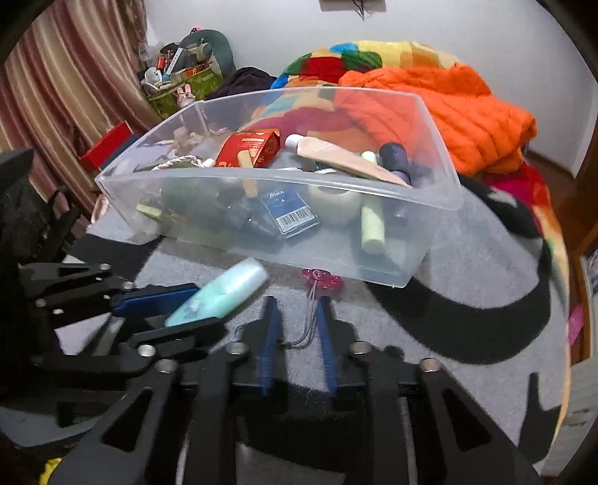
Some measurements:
The camera depth at the point at 203,109 is 231 mm.
The camera depth at the point at 378,145 is 204 mm.
The camera depth at the point at 230,206 is 113 mm.
The camera depth at the point at 110,276 is 113 mm.
The camera depth at the point at 310,437 is 83 mm.
